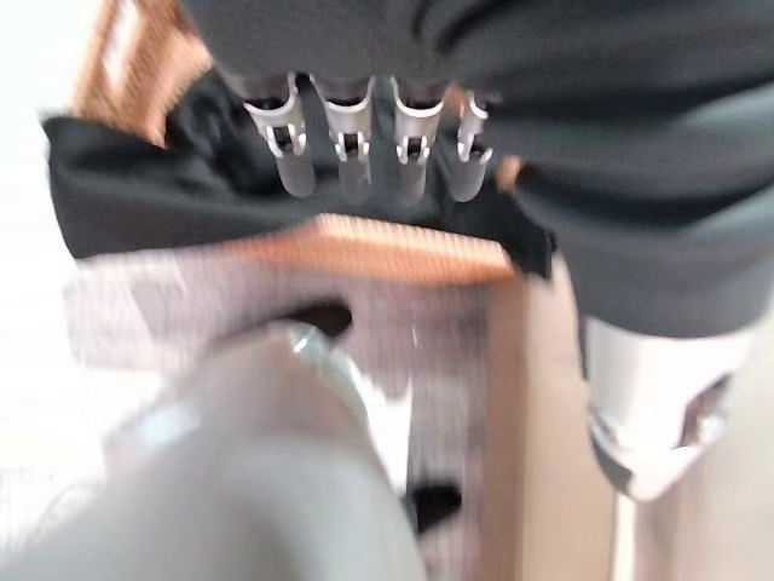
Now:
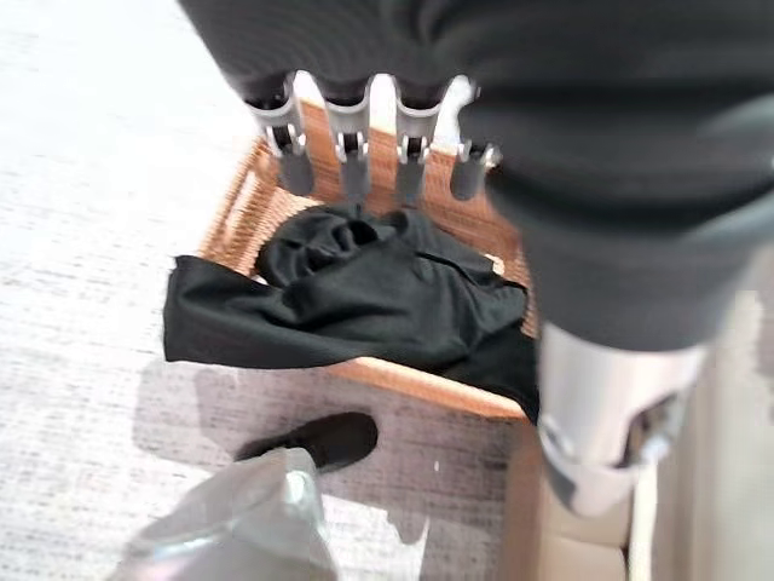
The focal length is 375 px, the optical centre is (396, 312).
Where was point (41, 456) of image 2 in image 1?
out of view
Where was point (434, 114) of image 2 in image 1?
on the gripper
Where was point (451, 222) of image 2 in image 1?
hidden
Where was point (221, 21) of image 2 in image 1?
on the gripper
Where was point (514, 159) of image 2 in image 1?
on the gripper
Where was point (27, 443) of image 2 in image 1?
out of view
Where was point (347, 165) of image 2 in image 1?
on the gripper
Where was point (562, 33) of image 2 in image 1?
on the gripper
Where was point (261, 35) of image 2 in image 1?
on the gripper
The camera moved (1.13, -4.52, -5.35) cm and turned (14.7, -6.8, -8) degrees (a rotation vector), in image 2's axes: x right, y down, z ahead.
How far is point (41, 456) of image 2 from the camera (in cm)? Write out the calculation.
In image 1: out of view, so can't triangulate
Depth ≈ 52.7 cm
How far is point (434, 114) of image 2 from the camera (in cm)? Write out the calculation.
In image 1: it moves with the camera, so can't triangulate
Depth ≈ 12.2 cm
